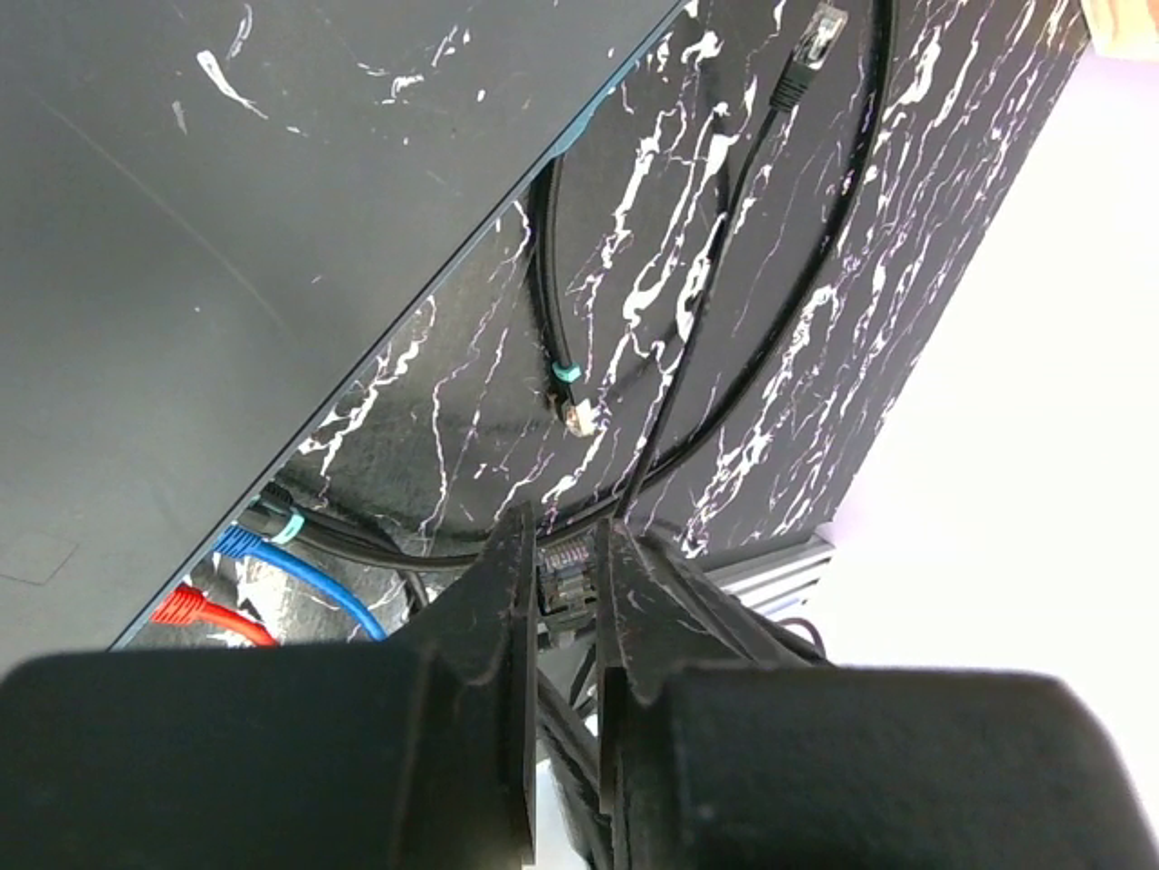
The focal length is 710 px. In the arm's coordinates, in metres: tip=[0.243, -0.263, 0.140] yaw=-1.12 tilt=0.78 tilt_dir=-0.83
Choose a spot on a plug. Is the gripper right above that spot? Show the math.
Plug: at (815, 37)
Spot straight below the gripper: (366, 369)
Gap right in the picture ≈ 0.209 m
Gap up in the picture ≈ 0.063 m
Picture right, in the arm's axes = (cos(yaw), sin(yaw)) = (cos(-1.12), sin(-1.12)) = (0.436, -0.900)
Picture up, in the arm's axes = (-sin(yaw), cos(yaw)) = (0.900, 0.436)
Move = gap right * picture right + gap up * picture up = 0.209 * (0.436, -0.900) + 0.063 * (0.900, 0.436) = (0.148, -0.161) m
Target = tip + move = (0.243, -0.263) + (0.148, -0.161) = (0.391, -0.424) m
Distance to move = sqrt(0.148^2 + (-0.161)^2) = 0.219 m
Lined up (within 0.02 m)? 0.219 >= 0.02, so no
